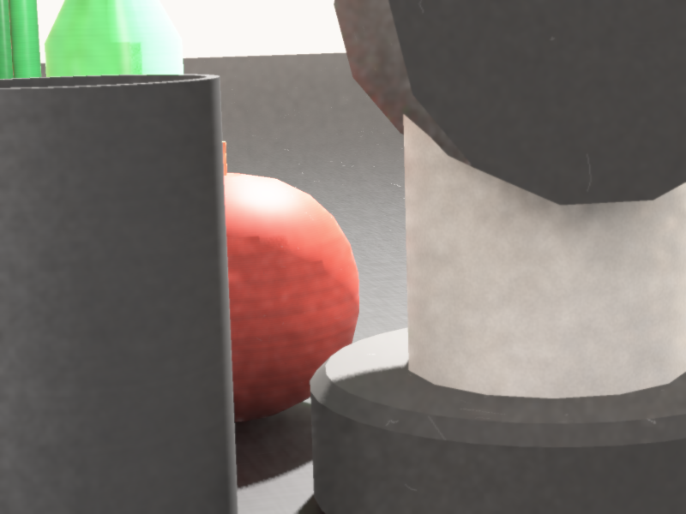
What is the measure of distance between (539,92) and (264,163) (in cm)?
94.8

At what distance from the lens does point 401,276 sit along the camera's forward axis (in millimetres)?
680

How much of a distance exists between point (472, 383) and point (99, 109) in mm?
106

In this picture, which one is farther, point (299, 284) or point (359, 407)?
point (299, 284)

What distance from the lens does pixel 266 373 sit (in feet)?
1.349

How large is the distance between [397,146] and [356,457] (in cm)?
105.2

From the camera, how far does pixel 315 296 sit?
1.357 feet

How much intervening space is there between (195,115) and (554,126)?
7.7 cm

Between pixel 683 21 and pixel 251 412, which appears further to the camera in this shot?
pixel 251 412

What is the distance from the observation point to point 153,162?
30.5cm

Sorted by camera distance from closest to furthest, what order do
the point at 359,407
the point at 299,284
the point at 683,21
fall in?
the point at 683,21 < the point at 359,407 < the point at 299,284

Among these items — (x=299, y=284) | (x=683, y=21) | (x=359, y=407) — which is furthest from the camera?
(x=299, y=284)

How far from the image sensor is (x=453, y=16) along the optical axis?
29.4 cm

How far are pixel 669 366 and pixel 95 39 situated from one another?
0.351m

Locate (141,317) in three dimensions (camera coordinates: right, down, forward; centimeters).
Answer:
(-4.3, 1.3, 30.8)

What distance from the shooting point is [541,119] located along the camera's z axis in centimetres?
29.9

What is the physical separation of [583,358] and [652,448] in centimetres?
2.9

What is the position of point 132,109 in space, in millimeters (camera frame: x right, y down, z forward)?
(-44, -31, 301)

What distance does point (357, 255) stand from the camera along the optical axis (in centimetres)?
74.3

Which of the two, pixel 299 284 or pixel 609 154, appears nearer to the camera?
pixel 609 154

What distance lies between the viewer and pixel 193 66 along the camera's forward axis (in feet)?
13.249

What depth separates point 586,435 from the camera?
303 millimetres

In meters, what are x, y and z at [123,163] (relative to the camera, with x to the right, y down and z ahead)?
(-0.046, -0.020, 0.302)
